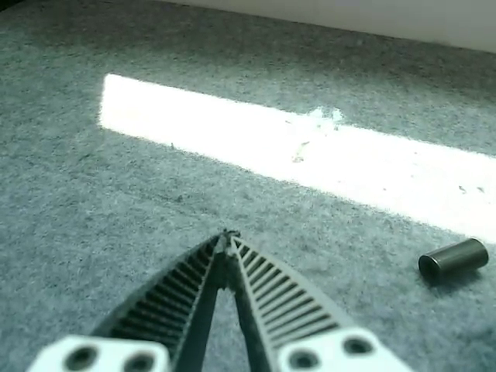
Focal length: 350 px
Need depth of the lone sleeve from the camera. The camera is 199 mm from the lone sleeve.
Quick check: width of the lone sleeve? 16 mm, roughly.
